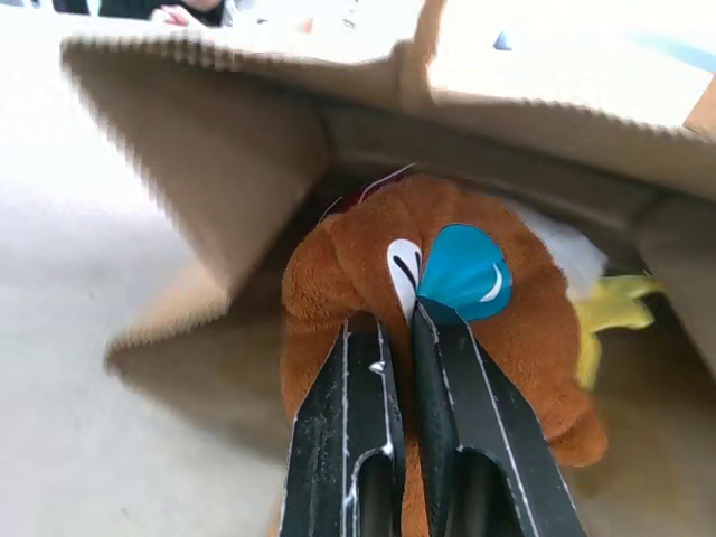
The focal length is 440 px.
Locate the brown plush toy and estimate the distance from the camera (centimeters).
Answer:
(517, 349), 10.6 centimeters

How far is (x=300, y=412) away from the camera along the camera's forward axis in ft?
0.222

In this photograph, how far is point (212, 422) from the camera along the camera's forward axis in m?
0.131

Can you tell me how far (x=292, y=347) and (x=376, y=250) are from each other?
31 mm

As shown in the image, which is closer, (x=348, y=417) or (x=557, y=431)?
(x=348, y=417)

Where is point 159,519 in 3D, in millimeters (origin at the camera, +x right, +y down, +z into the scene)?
(-49, 64, 111)

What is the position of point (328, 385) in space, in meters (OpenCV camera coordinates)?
(-0.004, 0.018, 0.070)

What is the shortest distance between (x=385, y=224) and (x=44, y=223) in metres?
0.174

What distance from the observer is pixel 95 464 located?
11.9cm

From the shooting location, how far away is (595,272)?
0.162 meters

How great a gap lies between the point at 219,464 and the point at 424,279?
7.8 cm

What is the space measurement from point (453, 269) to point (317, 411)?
0.055 metres

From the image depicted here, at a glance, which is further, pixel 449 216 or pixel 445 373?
pixel 449 216

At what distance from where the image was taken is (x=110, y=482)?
0.380 ft

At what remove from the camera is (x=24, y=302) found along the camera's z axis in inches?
6.26

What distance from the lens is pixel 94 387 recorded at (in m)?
0.135

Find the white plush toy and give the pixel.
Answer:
(559, 252)

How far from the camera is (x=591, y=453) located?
0.106 metres
